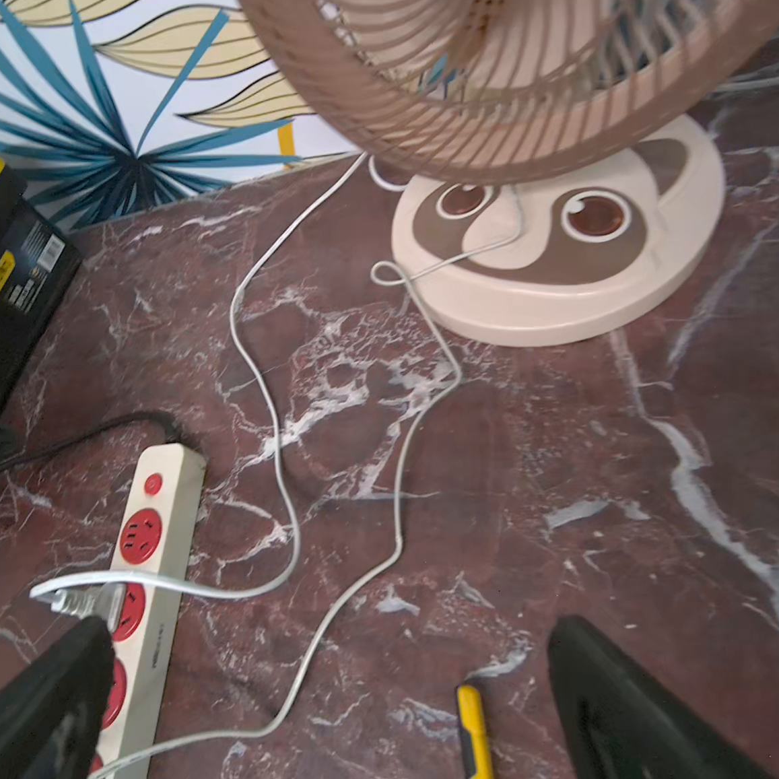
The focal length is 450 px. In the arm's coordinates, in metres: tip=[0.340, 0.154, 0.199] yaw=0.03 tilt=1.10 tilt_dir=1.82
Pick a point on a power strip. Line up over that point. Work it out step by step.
Power strip: pixel (153, 542)
Going straight down, the gripper lands at: (471, 681)
Error right in the picture ≈ -0.203 m
Error up in the picture ≈ 0.078 m
Picture right, in the arm's axes = (cos(yaw), sin(yaw)) = (cos(0.03), sin(0.03)) = (1.000, 0.030)
Picture up, in the arm's axes = (-sin(yaw), cos(yaw)) = (-0.030, 1.000)
Move = error right · picture right + error up · picture up = -0.203 · (1.000, 0.030) + 0.078 · (-0.030, 1.000) = (-0.205, 0.072) m
Goal = tip + move = (0.340, 0.154) + (-0.205, 0.072) = (0.135, 0.226) m
Length of the move = √((-0.205)² + 0.072²) = 0.217 m
Lined up to begin with (within 0.02 m)? 0.217 ≥ 0.02, so no
